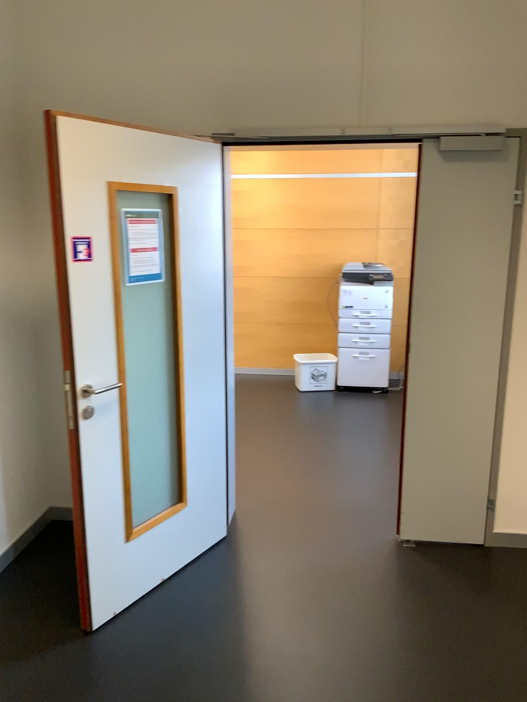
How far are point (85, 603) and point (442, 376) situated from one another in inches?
74.7

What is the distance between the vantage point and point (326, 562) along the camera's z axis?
2869 millimetres

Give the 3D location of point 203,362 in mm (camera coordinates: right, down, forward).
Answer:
(-285, 90, 2814)

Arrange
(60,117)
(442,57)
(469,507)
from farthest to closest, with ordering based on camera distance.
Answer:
(469,507), (442,57), (60,117)

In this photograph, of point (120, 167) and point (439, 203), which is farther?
point (439, 203)

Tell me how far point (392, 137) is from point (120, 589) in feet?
7.63

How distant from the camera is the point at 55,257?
208 cm

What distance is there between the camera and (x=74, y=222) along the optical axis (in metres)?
2.06

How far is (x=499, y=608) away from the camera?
2.51m

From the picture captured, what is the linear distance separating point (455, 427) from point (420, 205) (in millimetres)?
1105

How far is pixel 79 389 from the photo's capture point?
2.18 meters

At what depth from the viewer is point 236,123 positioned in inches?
108

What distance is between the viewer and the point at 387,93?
8.73ft

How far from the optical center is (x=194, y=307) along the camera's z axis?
2.73m

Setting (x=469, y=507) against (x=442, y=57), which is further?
(x=469, y=507)

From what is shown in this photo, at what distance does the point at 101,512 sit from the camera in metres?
2.35

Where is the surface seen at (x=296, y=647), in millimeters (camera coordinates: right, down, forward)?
(133, 1190, 2293)

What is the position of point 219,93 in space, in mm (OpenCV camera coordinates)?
(-200, -1170, 2740)

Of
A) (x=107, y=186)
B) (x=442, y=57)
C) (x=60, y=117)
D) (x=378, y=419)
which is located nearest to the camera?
(x=60, y=117)

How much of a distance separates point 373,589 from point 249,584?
0.56 metres

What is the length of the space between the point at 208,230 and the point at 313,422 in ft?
8.47

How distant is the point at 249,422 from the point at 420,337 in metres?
2.30

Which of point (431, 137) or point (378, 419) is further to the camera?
point (378, 419)
